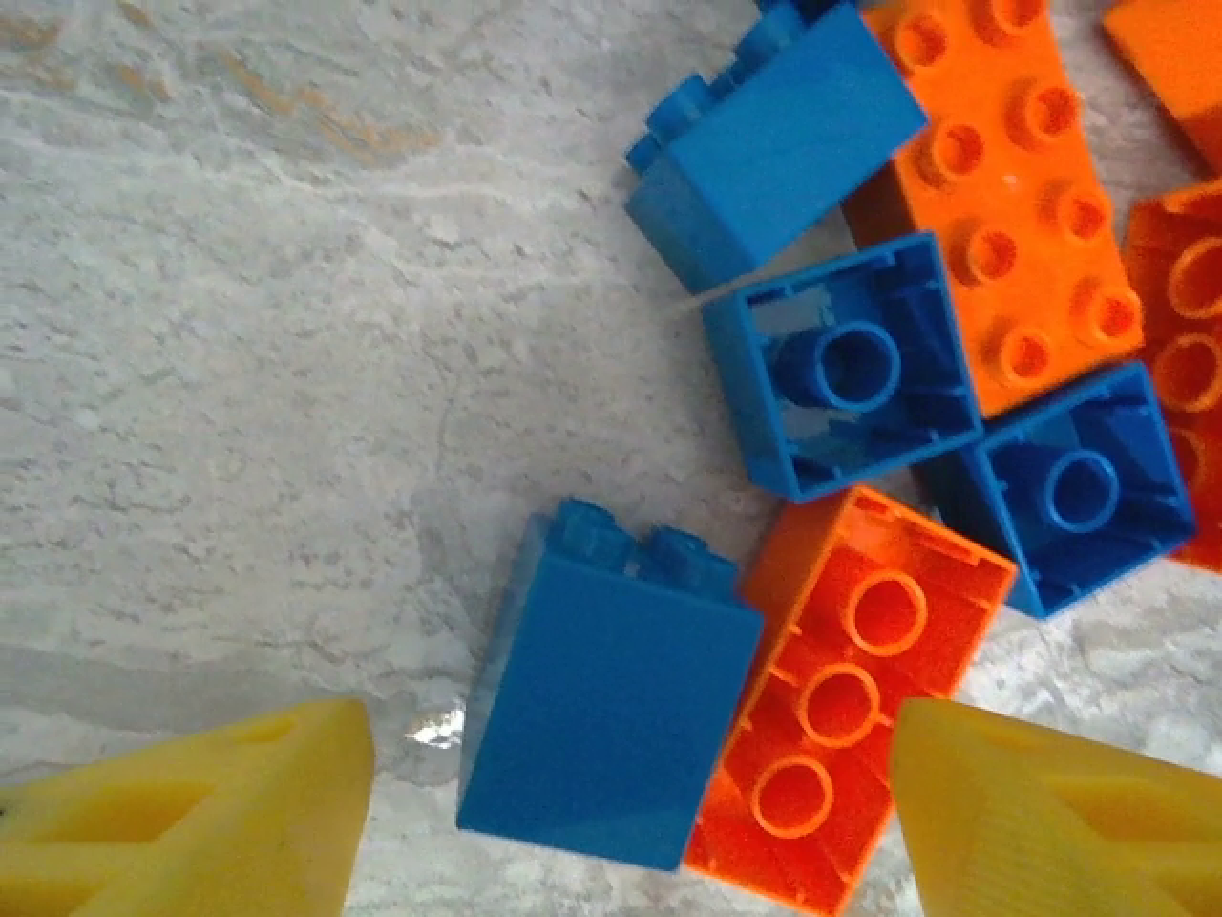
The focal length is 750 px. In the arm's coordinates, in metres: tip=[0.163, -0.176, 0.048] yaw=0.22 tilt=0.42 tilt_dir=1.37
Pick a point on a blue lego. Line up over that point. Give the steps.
Blue lego: pixel (604, 696)
Where the gripper would land: (621, 720)
Error right in the image ≈ -0.002 m
Error up in the image ≈ 0.004 m
Image right, in the arm's axes = (cos(yaw), sin(yaw)) = (cos(0.22), sin(0.22)) = (0.976, 0.218)
Image up, in the arm's axes = (-sin(yaw), cos(yaw)) = (-0.218, 0.976)
Move = error right × image right + error up × image up = -0.002 × (0.976, 0.218) + 0.004 × (-0.218, 0.976) = (-0.003, 0.003) m
New position = tip + move = (0.163, -0.176) + (-0.003, 0.003) = (0.160, -0.173) m
Distance to move = √((-0.003)² + 0.003²) = 0.004 m
Lined up already (within 0.02 m)? 0.004 < 0.02, so yes
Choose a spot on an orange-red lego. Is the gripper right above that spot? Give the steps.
Orange-red lego: pixel (999, 176)
Where the gripper would land: (621, 720)
Error right in the image ≈ 0.060 m
Error up in the image ≈ 0.076 m
Image right, in the arm's axes = (cos(yaw), sin(yaw)) = (cos(0.22), sin(0.22)) = (0.976, 0.218)
Image up, in the arm's axes = (-sin(yaw), cos(yaw)) = (-0.218, 0.976)
Move = error right × image right + error up × image up = 0.060 × (0.976, 0.218) + 0.076 × (-0.218, 0.976) = (0.042, 0.087) m
New position = tip + move = (0.163, -0.176) + (0.042, 0.087) = (0.205, -0.089) m
Distance to move = √(0.042² + 0.087²) = 0.097 m
Lined up (within 0.02 m)? 0.097 ≥ 0.02, so no
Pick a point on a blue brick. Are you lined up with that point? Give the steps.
Blue brick: pixel (749, 153)
Where the gripper would land: (621, 720)
Error right in the image ≈ 0.016 m
Error up in the image ≈ 0.073 m
Image right, in the arm's axes = (cos(yaw), sin(yaw)) = (cos(0.22), sin(0.22)) = (0.976, 0.218)
Image up, in the arm's axes = (-sin(yaw), cos(yaw)) = (-0.218, 0.976)
Move = error right × image right + error up × image up = 0.016 × (0.976, 0.218) + 0.073 × (-0.218, 0.976) = (0.000, 0.075) m
New position = tip + move = (0.163, -0.176) + (0.000, 0.075) = (0.163, -0.101) m
Distance to move = √(0.000² + 0.075²) = 0.075 m
Lined up (within 0.02 m)? 0.075 ≥ 0.02, so no
